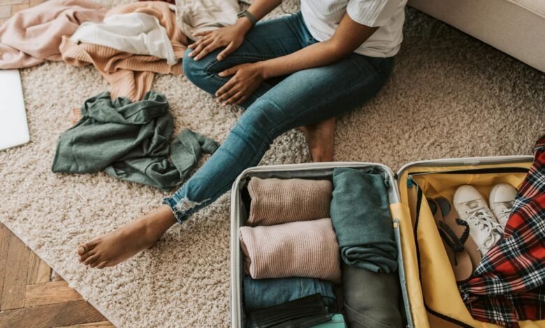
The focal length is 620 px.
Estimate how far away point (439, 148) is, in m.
1.77
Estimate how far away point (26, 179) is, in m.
1.73
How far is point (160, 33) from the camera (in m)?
1.91
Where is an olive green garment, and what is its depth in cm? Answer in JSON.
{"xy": [130, 142], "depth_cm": 173.5}
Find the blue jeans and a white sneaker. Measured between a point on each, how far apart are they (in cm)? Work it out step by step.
Blue jeans: pixel (274, 102), depth ≈ 157.0 cm
White sneaker: pixel (477, 218), depth ≈ 150.2 cm
Gap across the image ≈ 56.9 cm
Depth gap = 157.0 - 150.2 = 6.8 cm
Distance = √(gap across the image² + depth gap²) = √(56.9² + 6.8²) = 57.3 cm
